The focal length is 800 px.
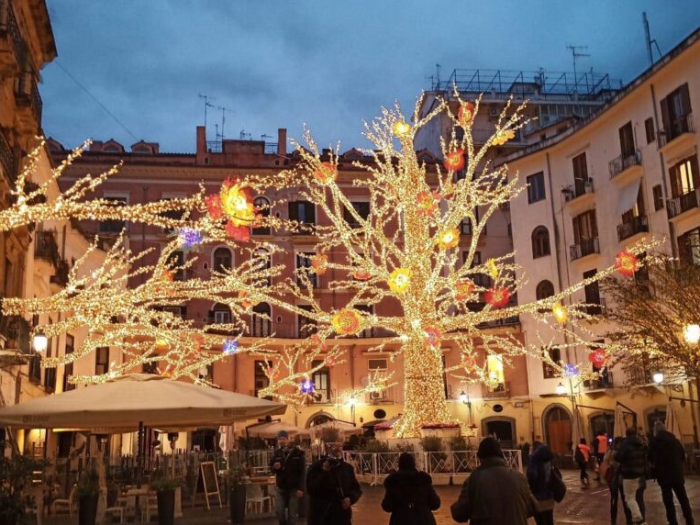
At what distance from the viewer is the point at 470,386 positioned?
38.4 meters

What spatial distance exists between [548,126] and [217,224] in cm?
3026

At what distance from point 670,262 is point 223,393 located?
12652 millimetres

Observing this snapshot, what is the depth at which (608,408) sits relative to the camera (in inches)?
1256

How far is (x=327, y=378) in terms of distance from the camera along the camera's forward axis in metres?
40.2

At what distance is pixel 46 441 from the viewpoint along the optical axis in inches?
852

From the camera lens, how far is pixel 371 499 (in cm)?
1738

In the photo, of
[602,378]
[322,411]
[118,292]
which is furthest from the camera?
[322,411]

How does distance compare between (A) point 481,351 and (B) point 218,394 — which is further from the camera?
(A) point 481,351

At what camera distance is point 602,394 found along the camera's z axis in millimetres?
32131

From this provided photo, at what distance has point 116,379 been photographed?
14.1m

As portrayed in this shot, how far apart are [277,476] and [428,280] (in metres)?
10.4

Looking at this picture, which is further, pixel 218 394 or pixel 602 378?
pixel 602 378

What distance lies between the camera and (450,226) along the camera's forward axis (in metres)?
20.5

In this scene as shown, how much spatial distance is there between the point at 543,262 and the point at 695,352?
19689 mm

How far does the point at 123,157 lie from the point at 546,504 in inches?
1361

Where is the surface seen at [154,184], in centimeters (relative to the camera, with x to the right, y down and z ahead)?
(-970, -389, 3971)

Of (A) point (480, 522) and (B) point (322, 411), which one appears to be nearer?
(A) point (480, 522)

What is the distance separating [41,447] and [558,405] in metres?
20.9

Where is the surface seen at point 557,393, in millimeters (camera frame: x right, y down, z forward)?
(8727, 5502, 33693)

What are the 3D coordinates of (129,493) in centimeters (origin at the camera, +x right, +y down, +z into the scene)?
(-371, 389, 1348)

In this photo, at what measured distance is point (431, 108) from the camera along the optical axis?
151ft

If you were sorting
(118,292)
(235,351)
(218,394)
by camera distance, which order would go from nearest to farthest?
1. (218,394)
2. (118,292)
3. (235,351)
